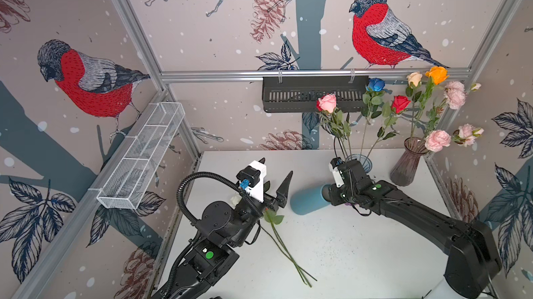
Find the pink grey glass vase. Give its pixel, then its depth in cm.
(403, 172), 107.1 cm
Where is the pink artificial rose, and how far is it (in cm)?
(333, 121), 84.5 cm
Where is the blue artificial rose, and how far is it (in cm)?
(371, 109), 87.1 cm
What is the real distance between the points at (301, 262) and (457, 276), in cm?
52.5
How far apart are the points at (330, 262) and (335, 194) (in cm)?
27.6
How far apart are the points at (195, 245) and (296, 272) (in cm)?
44.8
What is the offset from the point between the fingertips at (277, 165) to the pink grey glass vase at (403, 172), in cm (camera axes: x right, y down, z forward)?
50.8, 1.6, 46.9
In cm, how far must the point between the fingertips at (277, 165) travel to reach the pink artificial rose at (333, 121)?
33.7
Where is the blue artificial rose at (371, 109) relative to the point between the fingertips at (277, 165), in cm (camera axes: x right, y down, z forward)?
31.0, -20.8, 26.9
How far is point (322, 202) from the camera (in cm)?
82.4
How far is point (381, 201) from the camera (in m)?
0.59
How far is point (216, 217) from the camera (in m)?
0.45
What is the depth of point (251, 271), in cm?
87.4
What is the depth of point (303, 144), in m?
1.27
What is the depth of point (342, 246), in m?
0.92
